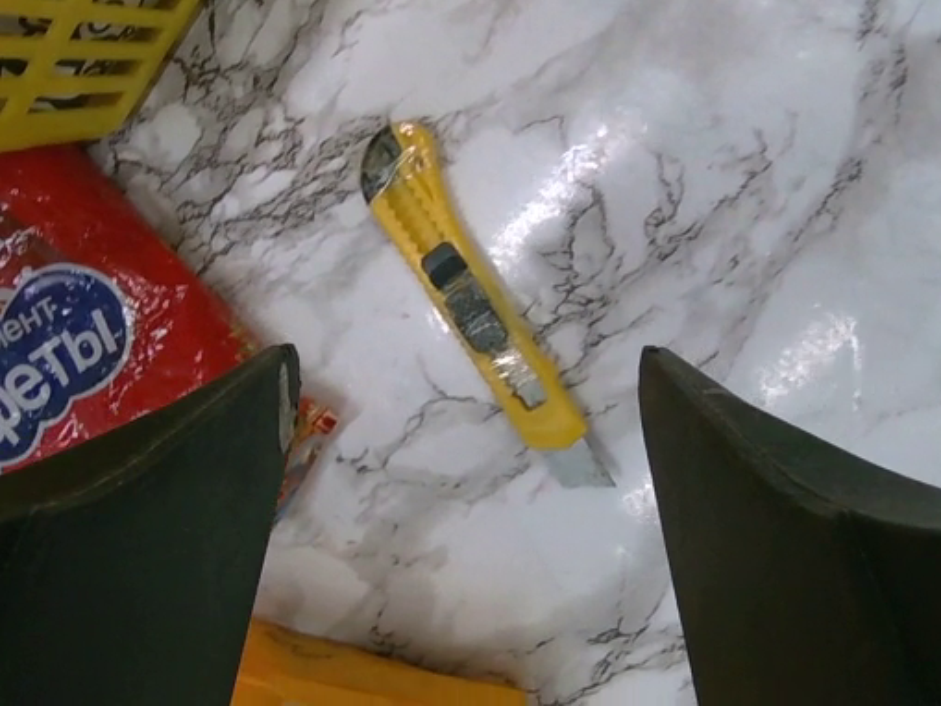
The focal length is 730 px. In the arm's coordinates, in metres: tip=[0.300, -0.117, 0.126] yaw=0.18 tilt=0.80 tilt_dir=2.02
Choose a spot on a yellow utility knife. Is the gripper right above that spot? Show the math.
Yellow utility knife: at (403, 187)
Spot straight below the gripper: (563, 290)
Error right in the image ≈ -0.054 m
Error up in the image ≈ 0.037 m
Image right, in the arm's axes = (cos(yaw), sin(yaw)) = (cos(0.18), sin(0.18)) = (0.984, 0.179)
Image up, in the arm's axes = (-sin(yaw), cos(yaw)) = (-0.179, 0.984)
Move = error right × image right + error up × image up = -0.054 × (0.984, 0.179) + 0.037 × (-0.179, 0.984) = (-0.060, 0.027) m
Goal = tip + move = (0.300, -0.117) + (-0.060, 0.027) = (0.240, -0.090) m
Length of the move = √((-0.060)² + 0.027²) = 0.066 m
Lined up (within 0.02 m)? 0.066 ≥ 0.02, so no
